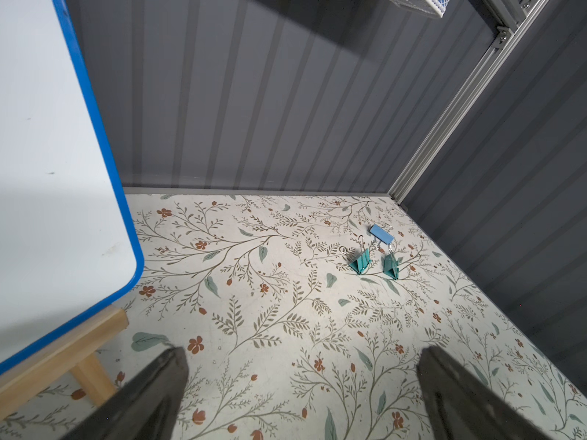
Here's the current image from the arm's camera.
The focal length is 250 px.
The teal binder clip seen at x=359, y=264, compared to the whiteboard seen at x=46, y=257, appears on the right side in the image.
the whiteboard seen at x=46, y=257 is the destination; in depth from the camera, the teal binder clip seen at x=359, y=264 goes closer
